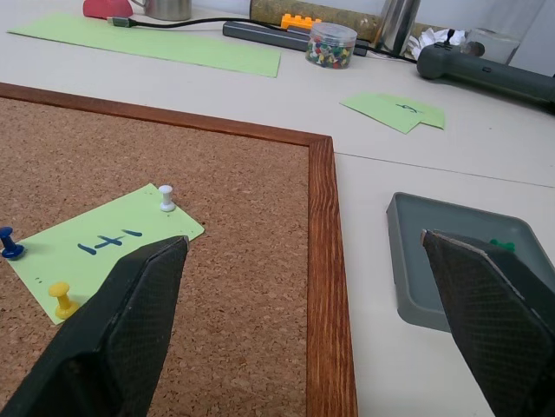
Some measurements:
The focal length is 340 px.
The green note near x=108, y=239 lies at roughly 16.0 cm from the camera.
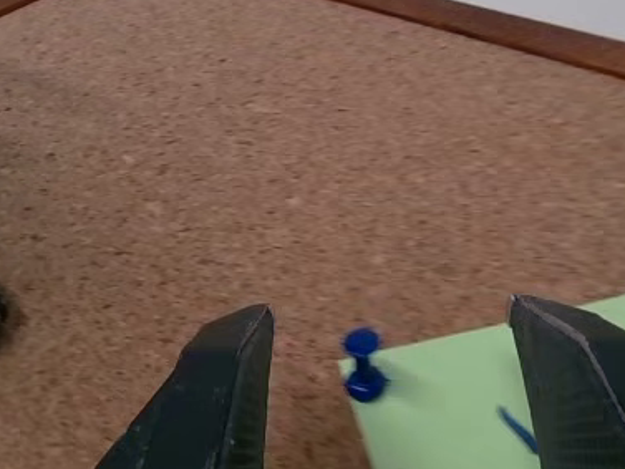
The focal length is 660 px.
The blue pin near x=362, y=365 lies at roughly 11.4 cm from the camera.
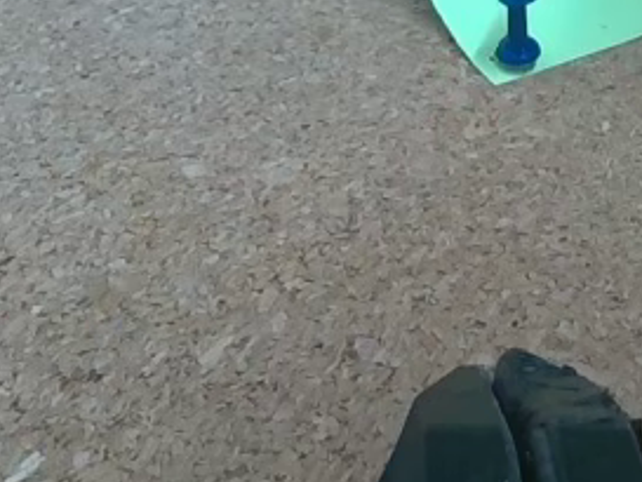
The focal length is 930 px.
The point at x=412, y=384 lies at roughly 10.9 cm from the camera.
